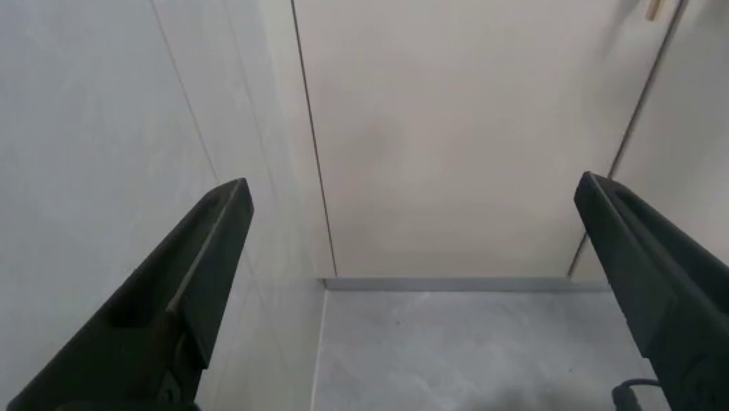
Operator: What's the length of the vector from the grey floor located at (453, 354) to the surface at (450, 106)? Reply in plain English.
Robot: distance from the grey floor located at (453, 354) to the surface at (450, 106) is roughly 45.5 centimetres
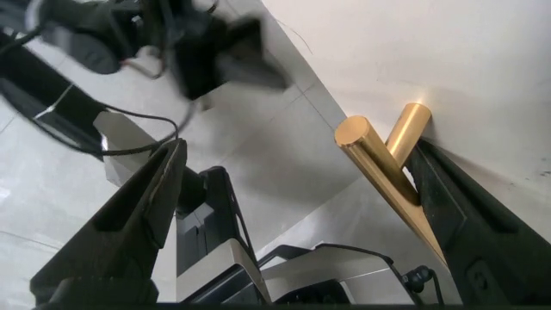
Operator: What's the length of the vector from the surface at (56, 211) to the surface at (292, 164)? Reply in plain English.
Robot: distance from the surface at (56, 211) to the surface at (292, 164) is roughly 58.2 centimetres
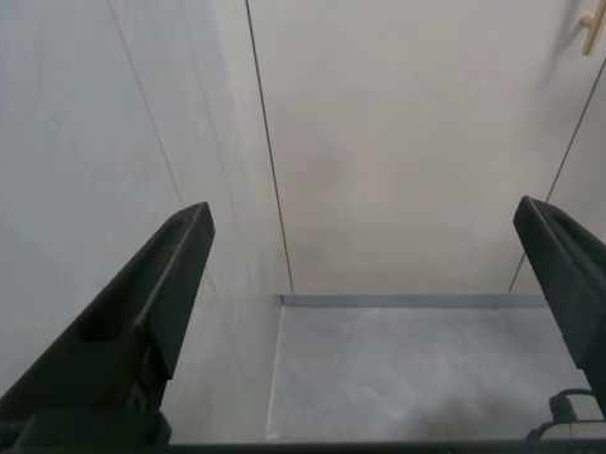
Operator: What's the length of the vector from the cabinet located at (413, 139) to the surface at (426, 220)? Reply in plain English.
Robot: distance from the cabinet located at (413, 139) to the surface at (426, 220) is roughly 15.1 centimetres
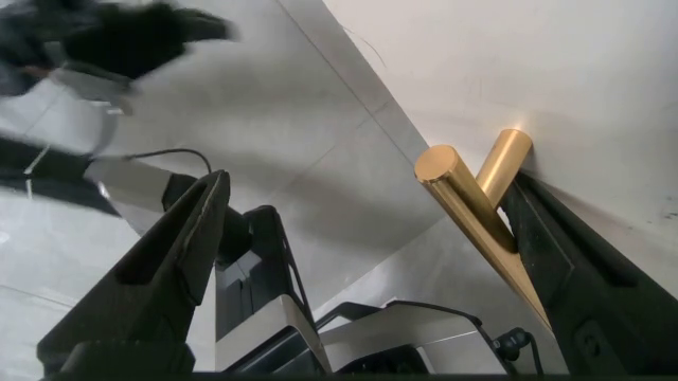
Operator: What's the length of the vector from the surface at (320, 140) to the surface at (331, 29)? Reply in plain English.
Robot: distance from the surface at (320, 140) to the surface at (331, 29) is roughly 20.7 centimetres
